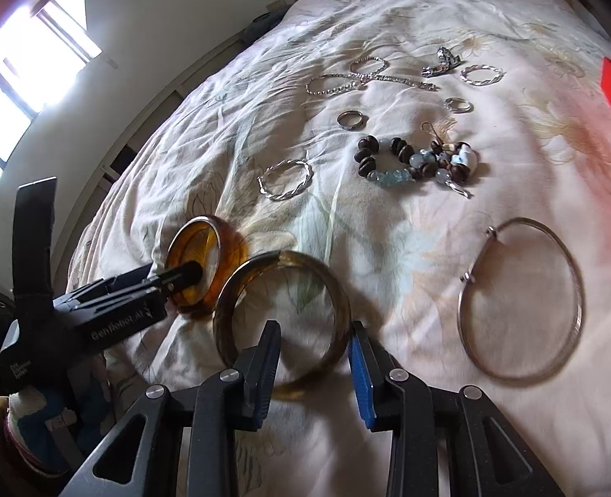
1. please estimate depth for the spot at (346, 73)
20.3 cm.
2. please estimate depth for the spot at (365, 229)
12.2 cm.
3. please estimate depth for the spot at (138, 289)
13.0 cm.
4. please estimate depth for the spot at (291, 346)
11.3 cm.
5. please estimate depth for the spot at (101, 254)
29.7 cm.
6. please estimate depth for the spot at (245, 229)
16.3 cm.
